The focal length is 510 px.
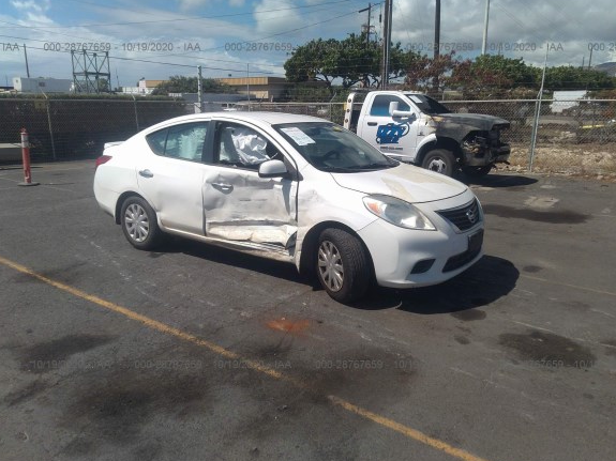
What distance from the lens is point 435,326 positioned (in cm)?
425

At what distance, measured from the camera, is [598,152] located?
49.2 feet

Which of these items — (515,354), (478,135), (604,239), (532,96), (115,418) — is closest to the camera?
(115,418)

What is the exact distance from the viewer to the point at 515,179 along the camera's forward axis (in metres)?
12.5

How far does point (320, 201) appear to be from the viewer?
4.61 m

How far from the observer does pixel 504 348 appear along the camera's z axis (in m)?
3.90

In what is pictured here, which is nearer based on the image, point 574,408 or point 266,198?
point 574,408

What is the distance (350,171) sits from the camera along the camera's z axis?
4.96 metres

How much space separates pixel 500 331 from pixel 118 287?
364 cm

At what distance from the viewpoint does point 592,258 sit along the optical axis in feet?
20.4

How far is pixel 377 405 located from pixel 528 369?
3.93 ft

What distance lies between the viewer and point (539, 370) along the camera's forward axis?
358 cm

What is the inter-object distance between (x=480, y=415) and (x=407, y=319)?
137cm

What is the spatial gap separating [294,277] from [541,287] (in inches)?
99.8

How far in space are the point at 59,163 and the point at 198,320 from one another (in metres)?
13.9

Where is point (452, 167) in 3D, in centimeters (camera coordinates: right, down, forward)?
(301, -131, 1062)

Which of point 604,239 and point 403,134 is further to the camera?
point 403,134

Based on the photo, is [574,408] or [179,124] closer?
[574,408]

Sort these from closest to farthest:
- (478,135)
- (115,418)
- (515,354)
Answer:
(115,418)
(515,354)
(478,135)

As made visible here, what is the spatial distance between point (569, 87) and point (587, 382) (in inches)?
2345

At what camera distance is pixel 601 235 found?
23.8 feet

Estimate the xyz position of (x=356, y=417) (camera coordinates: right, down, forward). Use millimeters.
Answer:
(292, 1137, 3085)

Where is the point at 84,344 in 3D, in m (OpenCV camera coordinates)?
(-1.75, 0.90, 3.98)
